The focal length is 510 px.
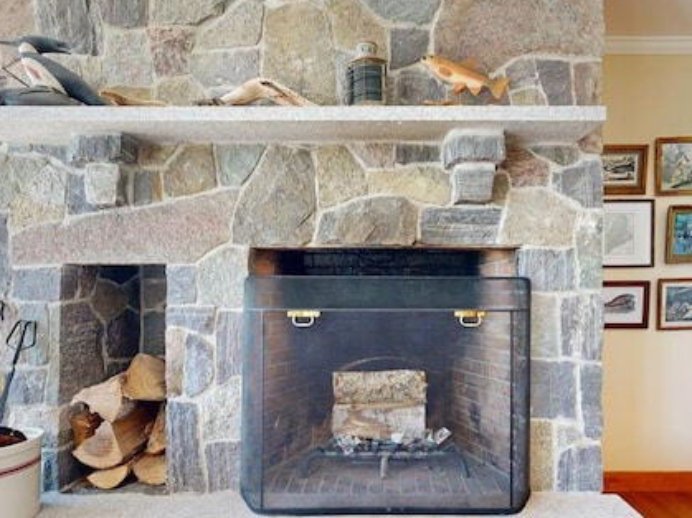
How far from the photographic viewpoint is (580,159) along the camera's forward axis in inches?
66.0

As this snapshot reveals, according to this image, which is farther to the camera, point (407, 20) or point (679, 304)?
point (679, 304)

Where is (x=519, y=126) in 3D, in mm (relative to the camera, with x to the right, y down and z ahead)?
(536, -409, 1521)

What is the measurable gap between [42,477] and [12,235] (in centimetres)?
83

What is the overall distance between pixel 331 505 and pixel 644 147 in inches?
96.1

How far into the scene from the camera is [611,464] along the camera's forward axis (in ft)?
8.78

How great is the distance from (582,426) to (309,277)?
1051mm

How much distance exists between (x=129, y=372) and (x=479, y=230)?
1343 millimetres

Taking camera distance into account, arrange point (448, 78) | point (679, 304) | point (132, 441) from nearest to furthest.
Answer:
point (448, 78) → point (132, 441) → point (679, 304)

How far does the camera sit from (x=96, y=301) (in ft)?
6.47

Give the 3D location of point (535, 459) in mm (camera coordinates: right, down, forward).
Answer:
(649, 684, 1675)

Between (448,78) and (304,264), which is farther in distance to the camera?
(304,264)

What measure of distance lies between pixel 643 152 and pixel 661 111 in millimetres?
267

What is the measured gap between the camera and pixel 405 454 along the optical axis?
1770mm

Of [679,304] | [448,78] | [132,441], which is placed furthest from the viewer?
[679,304]

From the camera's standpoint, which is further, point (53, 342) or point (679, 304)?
point (679, 304)

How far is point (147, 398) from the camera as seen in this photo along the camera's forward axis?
188 centimetres

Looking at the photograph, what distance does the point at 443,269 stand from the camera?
6.32 ft

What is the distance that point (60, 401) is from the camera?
5.97 feet

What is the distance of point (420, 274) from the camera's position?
6.27ft

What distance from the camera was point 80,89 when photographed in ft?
5.42

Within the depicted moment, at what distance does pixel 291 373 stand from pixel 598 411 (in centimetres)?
106

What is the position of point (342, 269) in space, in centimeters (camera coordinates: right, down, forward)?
(-1, 4, 195)
